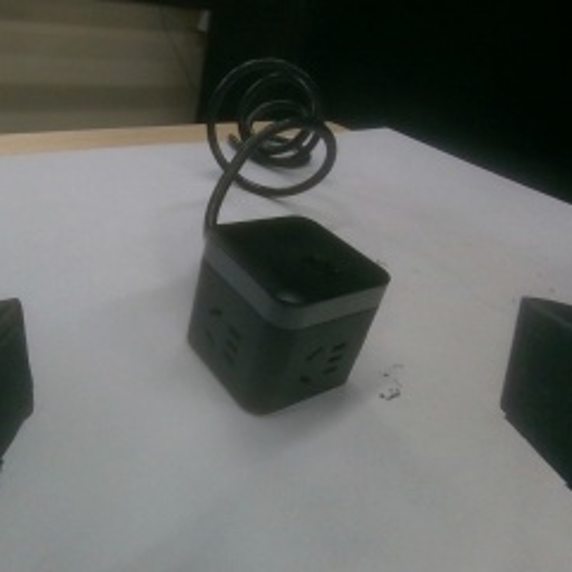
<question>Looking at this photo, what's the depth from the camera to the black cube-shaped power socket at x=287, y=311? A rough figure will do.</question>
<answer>approximately 18 cm</answer>
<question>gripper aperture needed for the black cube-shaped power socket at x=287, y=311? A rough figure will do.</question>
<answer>approximately 7 cm</answer>
